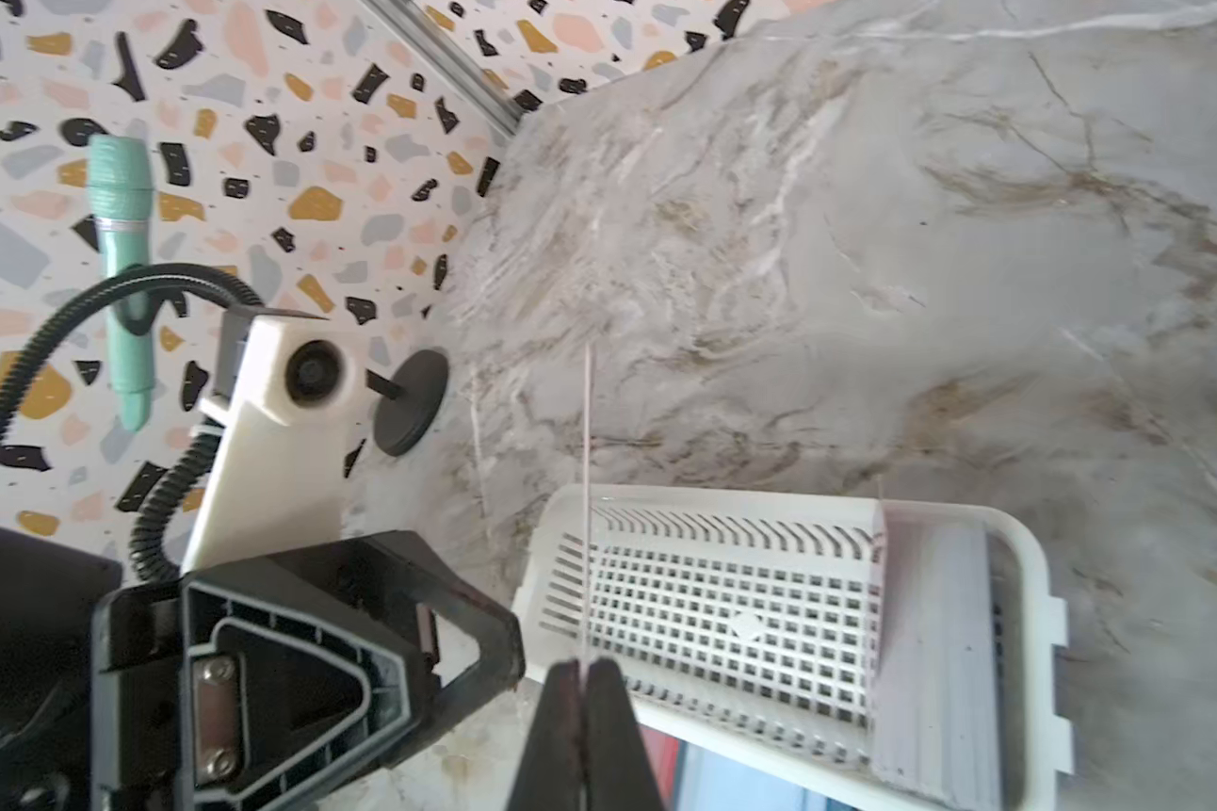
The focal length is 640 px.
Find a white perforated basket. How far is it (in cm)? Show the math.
Pixel: (732, 583)
Endpoints: (542, 516), (1053, 706)
Apparent size = √((1053 − 542)² + (706 − 516)²) = 545 px
Real size ≈ 27.1 cm
Distance = focal length × real size ÷ apparent size = 640 × 27.1 ÷ 545 = 31.8 cm
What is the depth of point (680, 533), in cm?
38.1
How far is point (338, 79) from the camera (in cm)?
77.0
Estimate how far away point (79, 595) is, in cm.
22.0
